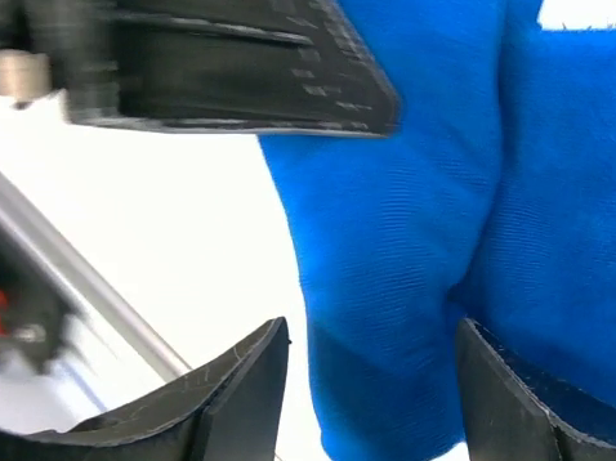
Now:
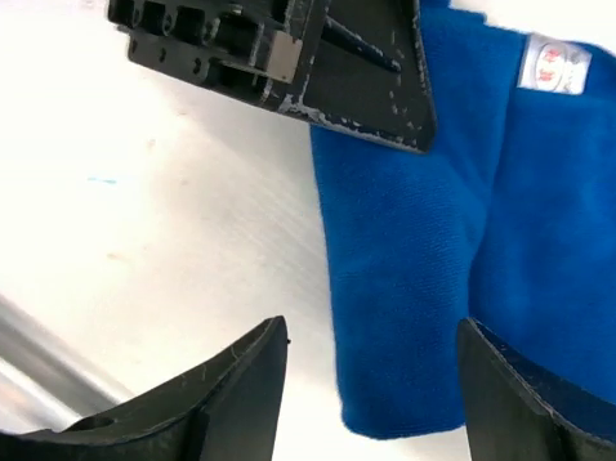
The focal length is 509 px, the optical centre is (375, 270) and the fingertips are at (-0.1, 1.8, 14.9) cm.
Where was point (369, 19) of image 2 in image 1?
out of view
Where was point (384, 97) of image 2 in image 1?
[289, 79]
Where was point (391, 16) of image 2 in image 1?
out of view
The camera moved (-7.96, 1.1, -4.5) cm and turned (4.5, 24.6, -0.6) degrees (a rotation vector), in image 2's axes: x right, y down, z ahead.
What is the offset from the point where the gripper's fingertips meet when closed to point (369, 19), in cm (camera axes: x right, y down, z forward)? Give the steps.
In image 1: out of view, so can't triangulate
Depth by eye ≈ 14.0 cm
Right of the camera = (x - centre x) * depth / focal length = (369 - 375) * 14.0 / 509 = -0.2 cm
Down from the camera = (y - centre y) * depth / focal length = (19 - 270) * 14.0 / 509 = -6.9 cm
From the fingertips = (right, down, depth) - fingertips = (-0.2, -6.9, 14.0) - (-0.1, 1.8, 14.9) = (-0.1, -8.7, -0.9) cm
Between the fingers? no
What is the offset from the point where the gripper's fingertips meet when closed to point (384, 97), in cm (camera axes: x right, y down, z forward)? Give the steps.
In image 1: (289, 79)
Lens distortion: small
Without the rotation = (289, 79) rotated by (-4.5, -24.6, 0.6) degrees = (38, 91)
Disparity in x = 38 - 384 = -346 px
Pixels from centre = 38 - 375 = -337 px
Depth = (focal length * move right - pixels from centre * move ahead) / disparity = (509 * (-7.96) - (-337) * (-4.5)) / (-346) = (-4051.64 - 1516.5) / (-346) = -5568.14 / (-346) = 16.1 cm
Right of the camera = (x - centre x) * depth / focal length = (384 - 375) * 16.1 / 509 = 0.3 cm
Down from the camera = (y - centre y) * depth / focal length = (97 - 270) * 16.1 / 509 = -5.5 cm
From the fingertips = (right, down, depth) - fingertips = (0.3, -5.5, 16.1) - (-0.1, 1.8, 14.9) = (0.4, -7.3, 1.2) cm
Between the fingers? no
